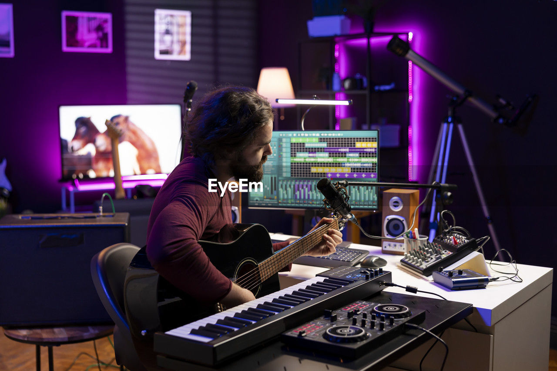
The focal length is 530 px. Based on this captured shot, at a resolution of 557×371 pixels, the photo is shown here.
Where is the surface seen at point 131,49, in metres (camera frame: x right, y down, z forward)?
(-1.42, -1.31, 5.05)

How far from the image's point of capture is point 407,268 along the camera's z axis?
1944 millimetres

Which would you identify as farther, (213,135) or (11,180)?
(11,180)

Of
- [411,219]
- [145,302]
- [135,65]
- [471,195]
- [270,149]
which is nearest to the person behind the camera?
[145,302]

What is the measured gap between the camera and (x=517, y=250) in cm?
380

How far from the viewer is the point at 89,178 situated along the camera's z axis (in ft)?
15.0

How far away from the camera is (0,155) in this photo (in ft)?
15.1

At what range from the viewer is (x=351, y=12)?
480 cm

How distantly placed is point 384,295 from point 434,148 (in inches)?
125

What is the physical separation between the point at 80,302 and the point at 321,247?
1.08 m

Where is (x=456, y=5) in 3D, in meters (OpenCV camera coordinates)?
(1.43, -1.44, 4.21)

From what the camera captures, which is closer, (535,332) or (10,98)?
(535,332)

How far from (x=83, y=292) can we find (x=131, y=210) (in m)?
1.16

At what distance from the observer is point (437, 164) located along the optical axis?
4.16m

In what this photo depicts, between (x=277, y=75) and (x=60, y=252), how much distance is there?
2.96 metres

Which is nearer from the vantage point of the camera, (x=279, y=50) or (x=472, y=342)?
(x=472, y=342)

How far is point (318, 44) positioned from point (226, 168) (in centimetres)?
370

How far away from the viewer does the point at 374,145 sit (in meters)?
2.45

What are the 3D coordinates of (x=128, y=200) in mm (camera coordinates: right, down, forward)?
(-984, 100, 3436)

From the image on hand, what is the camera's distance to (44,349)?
122 inches

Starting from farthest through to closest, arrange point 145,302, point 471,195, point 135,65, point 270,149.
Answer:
point 135,65
point 471,195
point 270,149
point 145,302

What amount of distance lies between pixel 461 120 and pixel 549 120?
2.15 feet

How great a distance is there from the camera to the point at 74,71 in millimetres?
4848
